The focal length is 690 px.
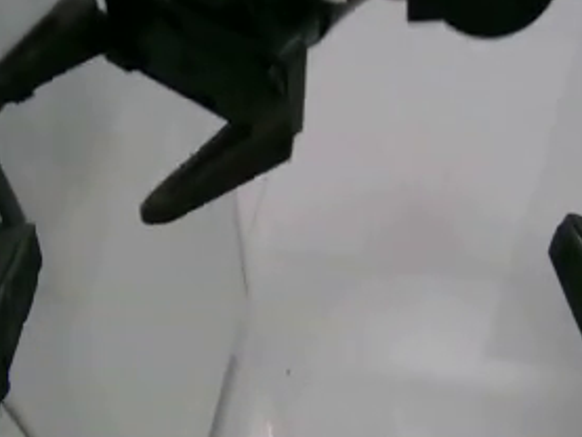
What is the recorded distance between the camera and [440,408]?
88.8 cm

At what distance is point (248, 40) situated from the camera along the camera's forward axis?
29.2cm

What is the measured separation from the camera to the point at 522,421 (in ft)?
2.892

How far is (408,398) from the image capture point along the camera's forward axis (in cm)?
89.7
